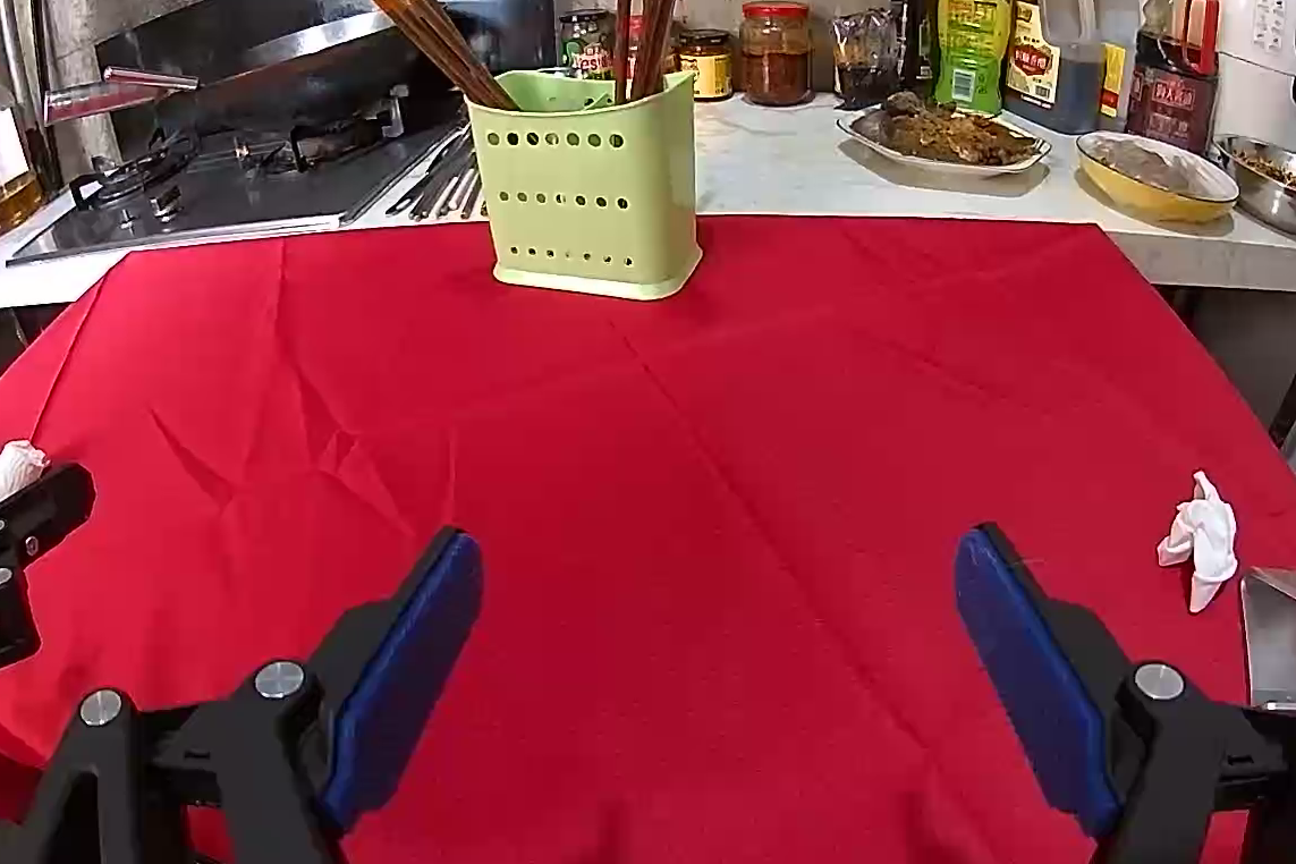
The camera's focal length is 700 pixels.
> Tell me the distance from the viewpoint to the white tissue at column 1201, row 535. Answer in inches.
roughly 9.6 in
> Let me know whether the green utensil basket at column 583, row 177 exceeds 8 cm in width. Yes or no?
yes
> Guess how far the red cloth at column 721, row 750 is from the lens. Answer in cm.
roughly 21.4 cm
